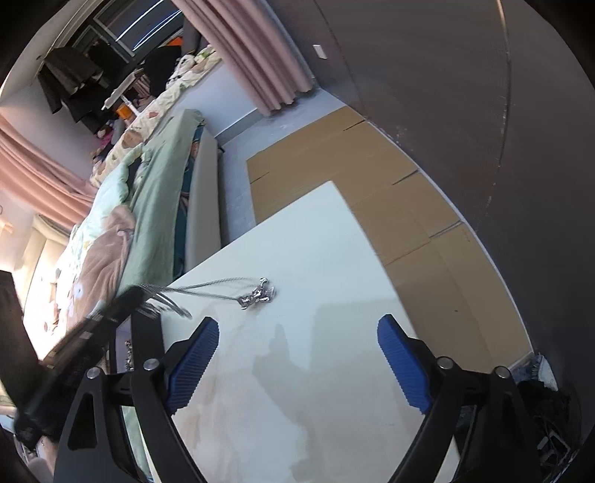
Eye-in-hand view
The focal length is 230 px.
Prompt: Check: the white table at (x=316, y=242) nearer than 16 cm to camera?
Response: No.

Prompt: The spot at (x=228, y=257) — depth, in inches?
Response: It's roughly 12 in from the lens.

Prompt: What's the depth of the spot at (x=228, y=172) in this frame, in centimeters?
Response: I'd estimate 131 cm.

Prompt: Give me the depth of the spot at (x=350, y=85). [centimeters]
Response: It's about 83 cm away.

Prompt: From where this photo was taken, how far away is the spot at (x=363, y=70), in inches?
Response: It's about 24 in away.

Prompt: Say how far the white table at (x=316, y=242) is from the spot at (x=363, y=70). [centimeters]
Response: Around 80 cm.

